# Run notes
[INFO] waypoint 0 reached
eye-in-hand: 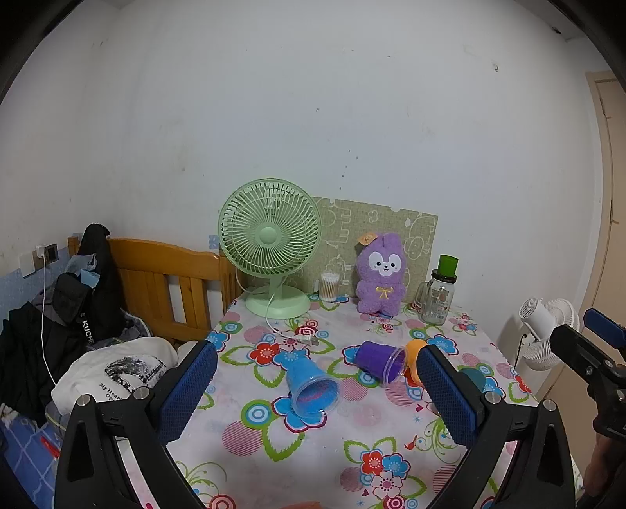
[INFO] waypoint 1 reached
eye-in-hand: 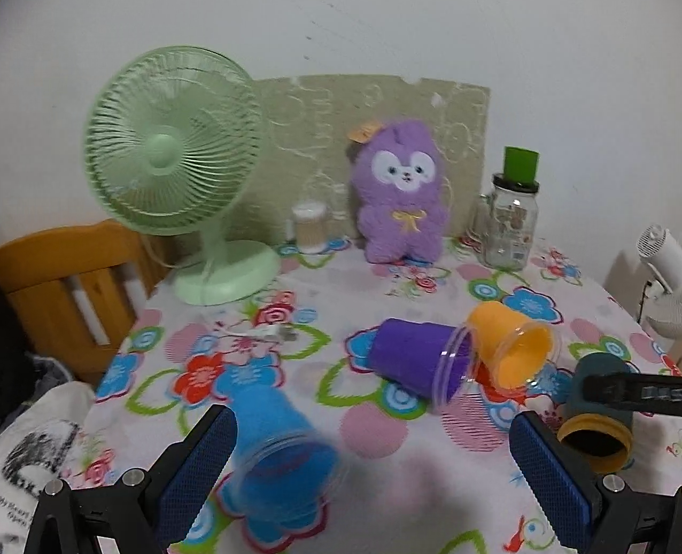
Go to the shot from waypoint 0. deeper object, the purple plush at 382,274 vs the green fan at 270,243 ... the purple plush
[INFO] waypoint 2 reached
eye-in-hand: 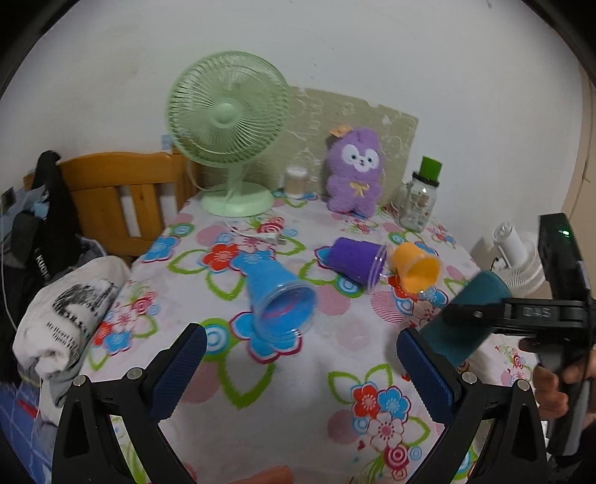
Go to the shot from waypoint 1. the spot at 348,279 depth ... 453 millimetres
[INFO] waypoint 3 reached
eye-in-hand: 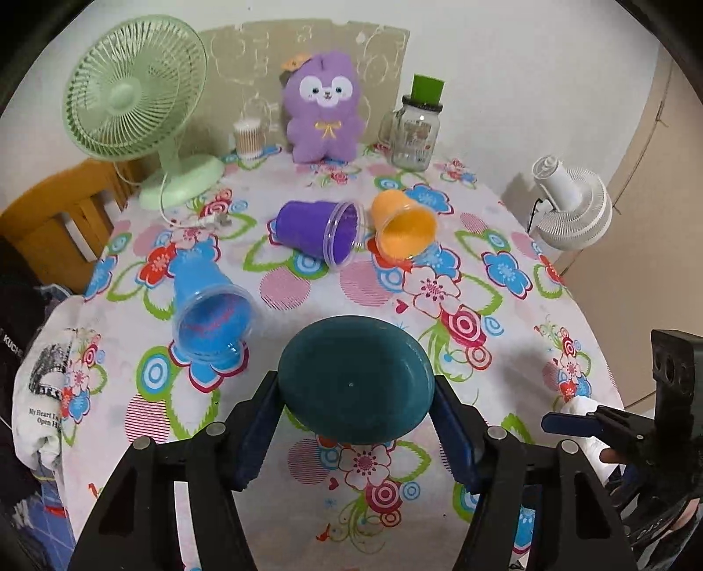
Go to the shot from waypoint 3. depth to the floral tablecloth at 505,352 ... 255 millimetres
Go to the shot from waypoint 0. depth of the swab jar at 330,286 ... 673 millimetres
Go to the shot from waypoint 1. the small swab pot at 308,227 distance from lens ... 507 millimetres
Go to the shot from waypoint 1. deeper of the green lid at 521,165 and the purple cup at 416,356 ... the green lid
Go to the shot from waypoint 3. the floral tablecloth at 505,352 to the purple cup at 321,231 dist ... 228 millimetres
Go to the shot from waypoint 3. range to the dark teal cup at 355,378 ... 97 millimetres
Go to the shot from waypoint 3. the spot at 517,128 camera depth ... 523 millimetres
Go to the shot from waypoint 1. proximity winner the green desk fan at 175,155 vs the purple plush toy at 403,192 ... the green desk fan
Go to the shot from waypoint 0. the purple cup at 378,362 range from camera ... 372 millimetres
